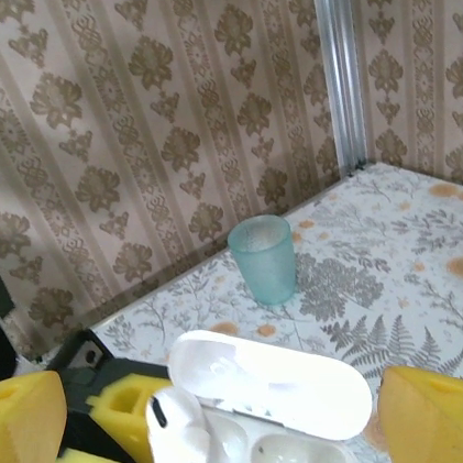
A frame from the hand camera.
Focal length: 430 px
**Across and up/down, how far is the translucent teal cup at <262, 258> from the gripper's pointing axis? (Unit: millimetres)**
Right 54 mm; down 171 mm

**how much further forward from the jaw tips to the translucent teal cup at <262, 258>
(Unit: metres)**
0.364 m

